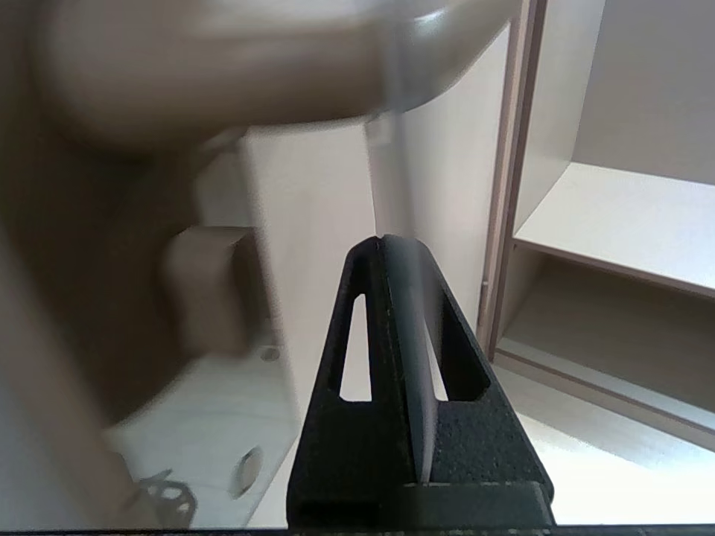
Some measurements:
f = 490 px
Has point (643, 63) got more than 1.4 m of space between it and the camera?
No.
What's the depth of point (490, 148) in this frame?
0.878 m.
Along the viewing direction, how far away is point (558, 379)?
I'd estimate 1.149 m.
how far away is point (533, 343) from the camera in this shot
Maybe 1.197 m.
